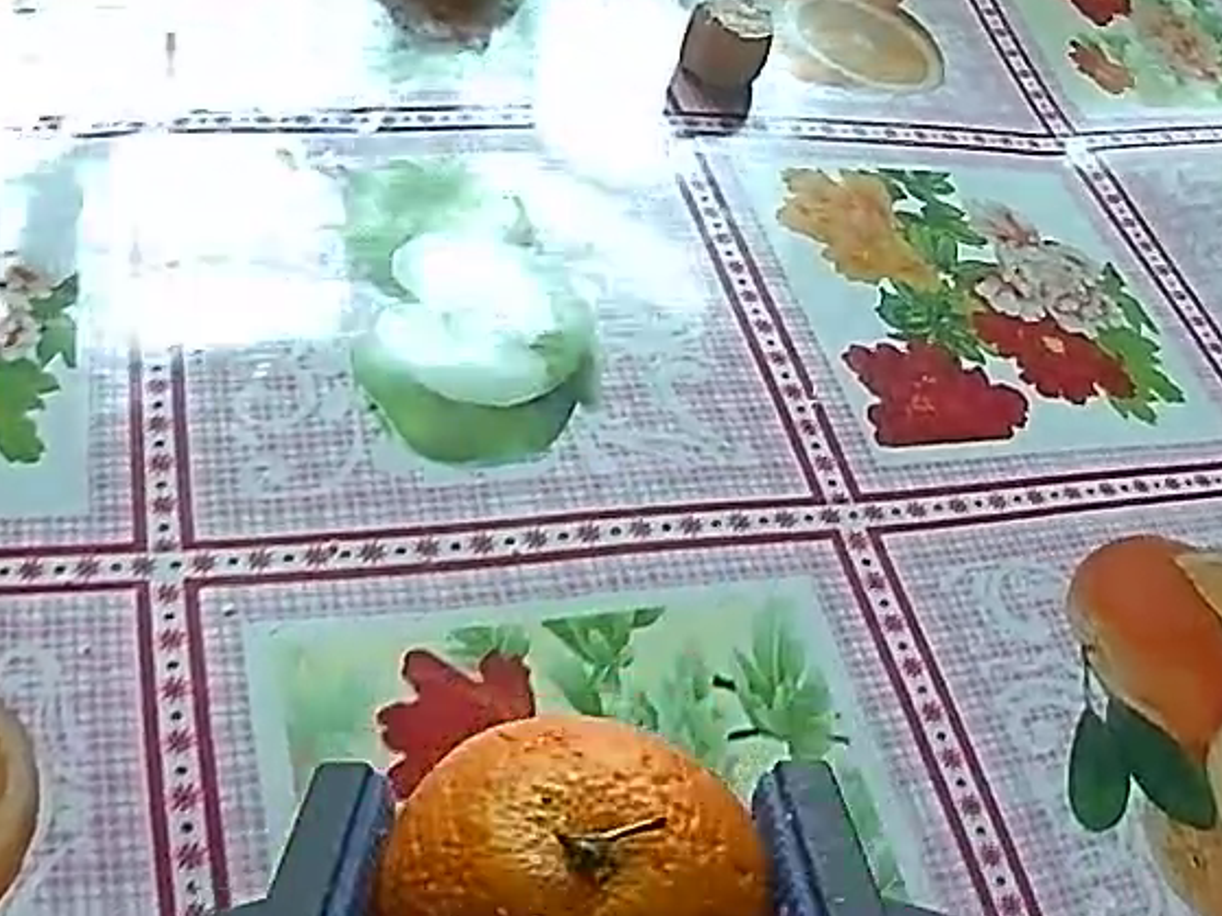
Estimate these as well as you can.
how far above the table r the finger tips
2.5 inches

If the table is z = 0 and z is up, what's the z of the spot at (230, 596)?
0.0 inches

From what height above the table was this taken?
7.2 inches

